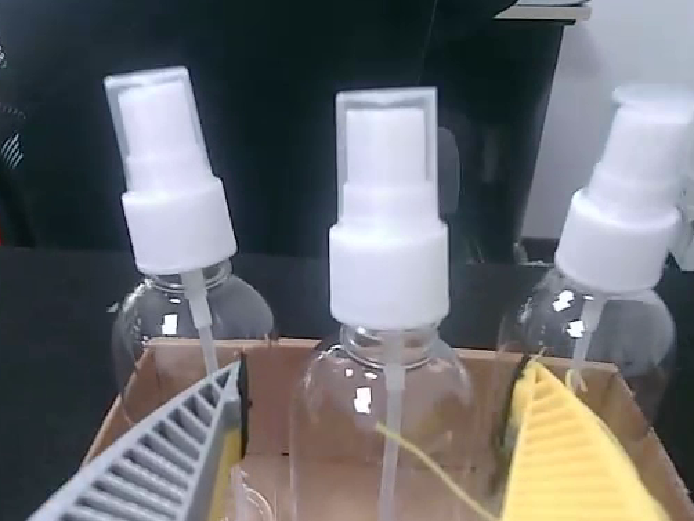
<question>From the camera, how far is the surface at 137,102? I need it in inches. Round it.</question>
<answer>Approximately 5 in</answer>
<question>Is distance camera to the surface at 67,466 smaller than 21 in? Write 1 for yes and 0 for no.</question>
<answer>1</answer>
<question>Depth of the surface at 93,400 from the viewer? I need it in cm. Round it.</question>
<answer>Approximately 26 cm</answer>
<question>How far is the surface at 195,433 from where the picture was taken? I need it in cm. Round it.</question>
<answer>Approximately 10 cm</answer>
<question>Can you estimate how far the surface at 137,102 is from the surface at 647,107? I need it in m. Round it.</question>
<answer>Approximately 0.10 m</answer>
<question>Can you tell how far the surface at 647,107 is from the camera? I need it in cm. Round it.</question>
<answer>Approximately 12 cm</answer>
